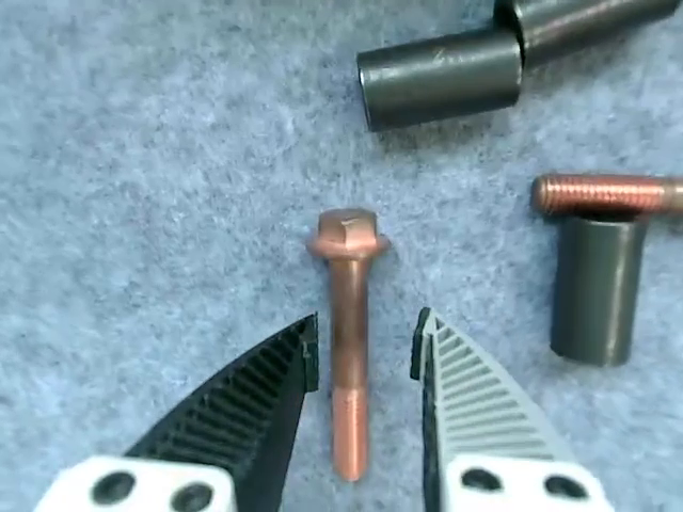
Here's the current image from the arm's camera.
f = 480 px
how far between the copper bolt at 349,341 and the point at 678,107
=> 9.5 centimetres
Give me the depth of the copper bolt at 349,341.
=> 11.9 centimetres
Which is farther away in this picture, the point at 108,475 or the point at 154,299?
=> The point at 154,299
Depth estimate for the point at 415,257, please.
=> 12.4 centimetres
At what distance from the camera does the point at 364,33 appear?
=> 11.4 centimetres
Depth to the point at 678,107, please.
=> 11.2 centimetres
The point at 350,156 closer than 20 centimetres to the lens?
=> Yes
